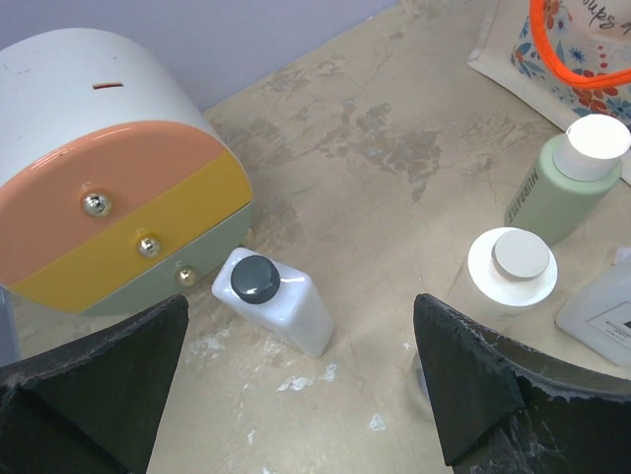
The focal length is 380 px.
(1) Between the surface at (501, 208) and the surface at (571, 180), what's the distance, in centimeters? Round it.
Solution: 13 cm
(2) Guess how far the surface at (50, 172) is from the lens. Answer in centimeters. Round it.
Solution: 27 cm
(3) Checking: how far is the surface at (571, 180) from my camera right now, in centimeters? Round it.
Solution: 34 cm
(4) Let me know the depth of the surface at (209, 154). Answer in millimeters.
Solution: 338 mm
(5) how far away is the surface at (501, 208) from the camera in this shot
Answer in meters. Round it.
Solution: 0.47 m
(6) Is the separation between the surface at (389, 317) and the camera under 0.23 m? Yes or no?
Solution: no
